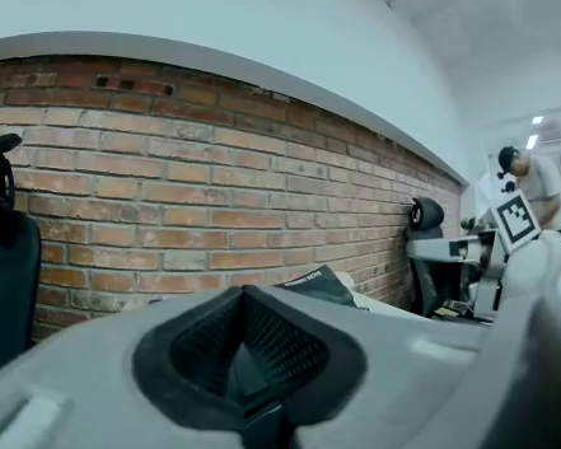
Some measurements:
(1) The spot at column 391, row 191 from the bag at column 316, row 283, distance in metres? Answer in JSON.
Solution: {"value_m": 0.860}
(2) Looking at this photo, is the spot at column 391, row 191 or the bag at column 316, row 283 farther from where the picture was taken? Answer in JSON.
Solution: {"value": "spot at column 391, row 191"}
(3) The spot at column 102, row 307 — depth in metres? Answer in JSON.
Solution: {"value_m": 0.349}
